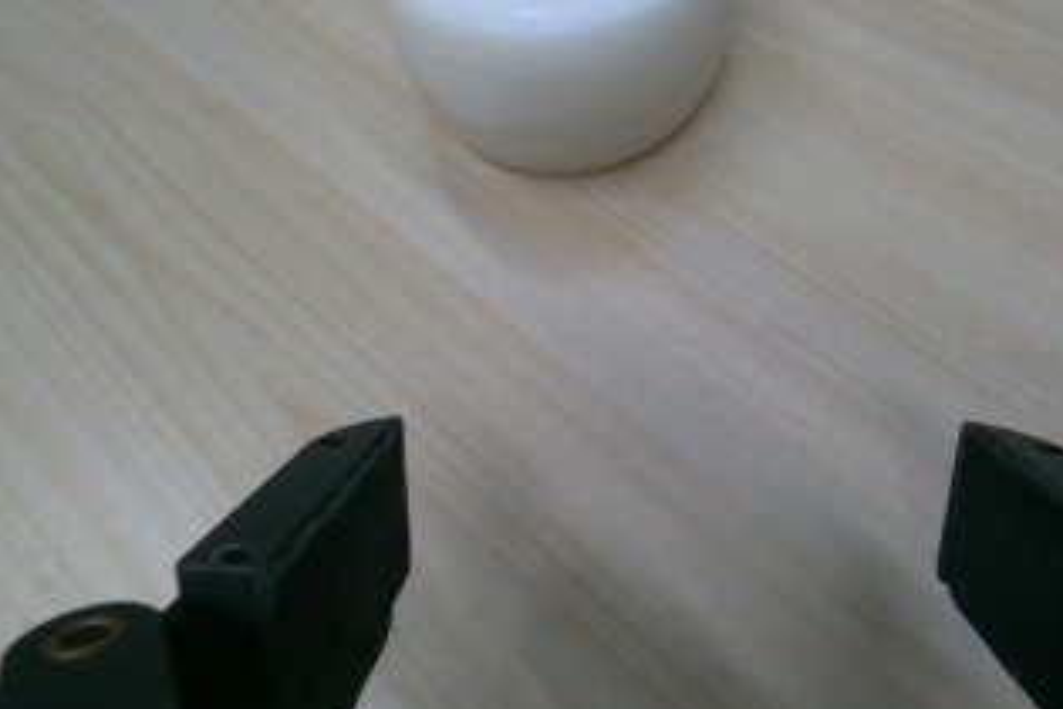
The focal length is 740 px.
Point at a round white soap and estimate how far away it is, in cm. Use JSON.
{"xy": [561, 82], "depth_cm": 12.5}
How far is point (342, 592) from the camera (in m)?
0.07
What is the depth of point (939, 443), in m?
0.12
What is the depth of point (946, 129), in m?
0.15
